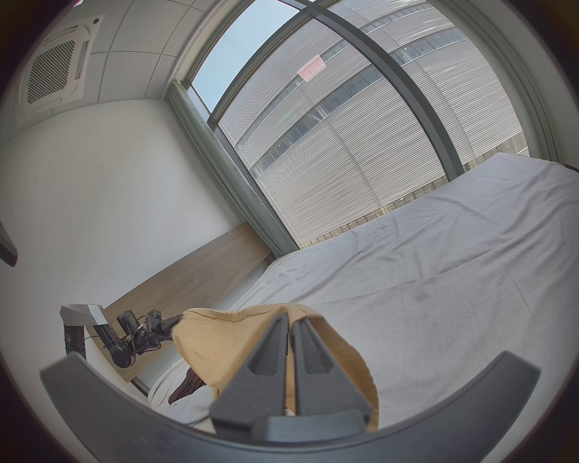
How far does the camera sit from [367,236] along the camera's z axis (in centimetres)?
78.3

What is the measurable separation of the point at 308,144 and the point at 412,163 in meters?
0.758

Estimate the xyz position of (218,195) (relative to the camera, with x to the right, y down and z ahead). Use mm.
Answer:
(-712, -366, 1476)

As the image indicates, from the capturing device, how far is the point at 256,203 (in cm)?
133.8

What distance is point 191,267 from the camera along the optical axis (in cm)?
97.1

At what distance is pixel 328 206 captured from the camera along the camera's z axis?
1.226 metres

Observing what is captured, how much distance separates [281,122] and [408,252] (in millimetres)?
1274

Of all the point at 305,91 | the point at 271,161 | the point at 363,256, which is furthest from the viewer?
the point at 271,161

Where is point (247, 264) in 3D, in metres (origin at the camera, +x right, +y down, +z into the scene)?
(-0.357, 0.276, 1.293)

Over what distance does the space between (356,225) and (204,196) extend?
4.507 ft

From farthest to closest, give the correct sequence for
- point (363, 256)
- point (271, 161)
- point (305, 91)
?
point (271, 161) → point (305, 91) → point (363, 256)

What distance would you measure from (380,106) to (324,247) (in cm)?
105.1

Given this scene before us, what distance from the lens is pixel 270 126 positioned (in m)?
1.184

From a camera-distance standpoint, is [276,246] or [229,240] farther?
[276,246]

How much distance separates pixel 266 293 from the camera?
90.0cm

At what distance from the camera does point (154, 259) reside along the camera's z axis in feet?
2.793

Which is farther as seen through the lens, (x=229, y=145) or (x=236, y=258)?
(x=229, y=145)

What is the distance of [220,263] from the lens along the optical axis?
113.3cm

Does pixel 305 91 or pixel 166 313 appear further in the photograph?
pixel 305 91

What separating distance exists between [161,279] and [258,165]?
1229 millimetres

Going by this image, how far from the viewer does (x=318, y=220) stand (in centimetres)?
131.7

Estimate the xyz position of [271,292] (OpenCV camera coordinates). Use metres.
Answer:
(-0.101, 0.349, 0.862)

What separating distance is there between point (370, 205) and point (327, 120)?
0.695 m
